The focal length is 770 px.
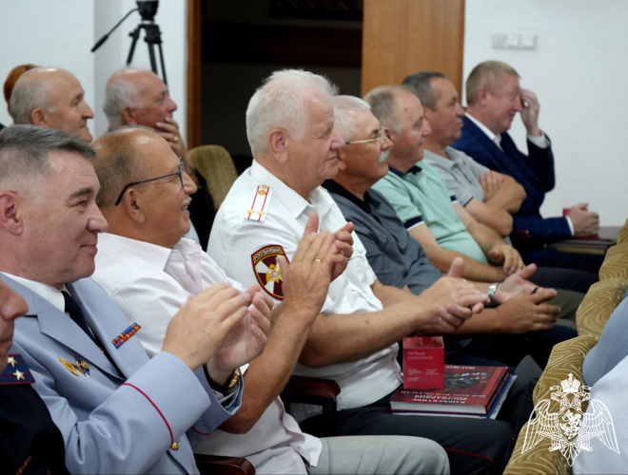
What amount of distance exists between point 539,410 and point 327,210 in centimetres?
108

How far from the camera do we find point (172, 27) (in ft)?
18.3

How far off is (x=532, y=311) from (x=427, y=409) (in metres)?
0.71

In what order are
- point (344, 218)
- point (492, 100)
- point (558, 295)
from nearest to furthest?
point (344, 218), point (558, 295), point (492, 100)

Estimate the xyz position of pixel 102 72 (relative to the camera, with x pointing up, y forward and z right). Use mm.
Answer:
(1183, 5523, -1516)

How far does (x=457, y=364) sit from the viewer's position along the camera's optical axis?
8.12 feet

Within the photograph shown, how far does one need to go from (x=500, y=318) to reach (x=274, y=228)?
0.96m

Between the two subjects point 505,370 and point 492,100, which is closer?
point 505,370

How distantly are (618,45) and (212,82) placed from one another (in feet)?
14.5

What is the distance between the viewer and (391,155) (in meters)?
3.10

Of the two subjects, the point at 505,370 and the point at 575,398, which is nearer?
the point at 575,398

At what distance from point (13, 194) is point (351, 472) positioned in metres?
0.93

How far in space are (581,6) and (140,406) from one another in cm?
529

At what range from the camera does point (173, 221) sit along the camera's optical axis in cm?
164

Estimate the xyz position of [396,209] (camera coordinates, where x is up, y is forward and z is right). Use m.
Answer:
(0.11, 2.97, 0.32)

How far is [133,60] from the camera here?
554 centimetres

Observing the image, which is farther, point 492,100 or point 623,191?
point 623,191

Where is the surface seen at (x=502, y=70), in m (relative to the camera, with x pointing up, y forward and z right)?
(0.98, 4.51, 1.11)

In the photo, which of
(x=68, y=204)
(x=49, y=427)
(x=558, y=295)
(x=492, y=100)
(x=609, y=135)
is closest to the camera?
(x=49, y=427)

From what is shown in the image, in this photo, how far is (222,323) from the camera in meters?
1.29

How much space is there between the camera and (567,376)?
4.70 ft

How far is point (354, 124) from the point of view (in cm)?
258

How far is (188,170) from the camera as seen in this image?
3.28 meters
